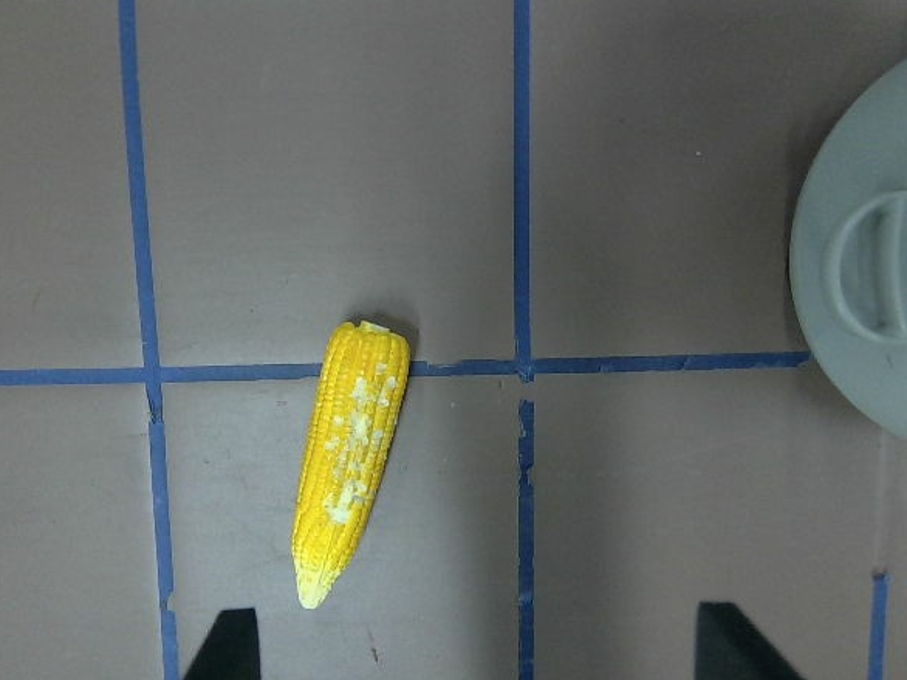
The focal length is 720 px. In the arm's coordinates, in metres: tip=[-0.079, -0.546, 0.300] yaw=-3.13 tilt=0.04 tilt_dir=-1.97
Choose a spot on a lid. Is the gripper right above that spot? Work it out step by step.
Lid: pixel (850, 222)
Where the gripper would land: (431, 417)
Gap right in the image ≈ 0.190 m
Gap up in the image ≈ 0.106 m
Image right, in the arm's axes = (cos(yaw), sin(yaw)) = (cos(-3.13), sin(-3.13)) = (-1.000, -0.012)
Image up, in the arm's axes = (-sin(yaw), cos(yaw)) = (0.012, -1.000)
Move = gap right × image right + gap up × image up = 0.190 × (-1.000, -0.012) + 0.106 × (0.012, -1.000) = (-0.189, -0.108) m
New position = tip + move = (-0.079, -0.546) + (-0.189, -0.108) = (-0.268, -0.654) m
Length of the move = √((-0.189)² + (-0.108)²) = 0.218 m
Lined up (within 0.02 m)? 0.218 ≥ 0.02, so no
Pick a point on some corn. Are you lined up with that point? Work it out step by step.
Corn: pixel (366, 366)
Where the gripper would land: (431, 417)
Gap right in the image ≈ -0.039 m
Gap up in the image ≈ 0.038 m
Image right, in the arm's axes = (cos(yaw), sin(yaw)) = (cos(-3.13), sin(-3.13)) = (-1.000, -0.012)
Image up, in the arm's axes = (-sin(yaw), cos(yaw)) = (0.012, -1.000)
Move = gap right × image right + gap up × image up = -0.039 × (-1.000, -0.012) + 0.038 × (0.012, -1.000) = (0.039, -0.038) m
New position = tip + move = (-0.079, -0.546) + (0.039, -0.038) = (-0.040, -0.584) m
Length of the move = √(0.039² + (-0.038)²) = 0.054 m
Lined up (within 0.02 m)? 0.054 ≥ 0.02, so no
